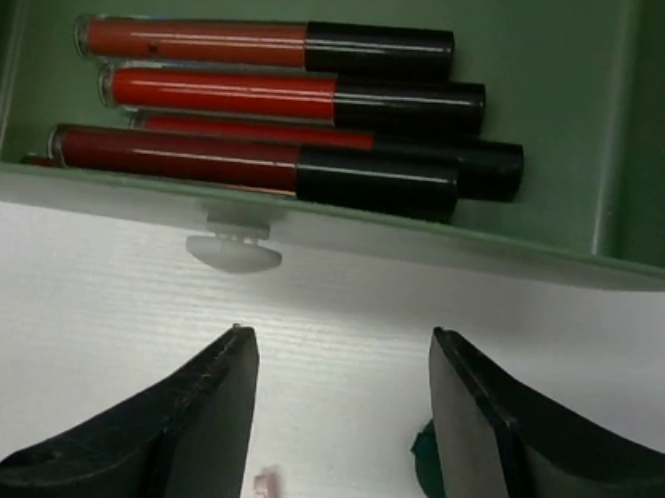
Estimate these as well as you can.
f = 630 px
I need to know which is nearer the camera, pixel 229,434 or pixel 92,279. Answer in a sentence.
It looks like pixel 229,434 is nearer.
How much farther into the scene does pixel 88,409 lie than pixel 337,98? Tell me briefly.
0.157 m behind.
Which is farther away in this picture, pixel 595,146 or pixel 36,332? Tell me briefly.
Farther: pixel 36,332
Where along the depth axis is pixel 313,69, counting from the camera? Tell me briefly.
About 0.167 m from the camera.
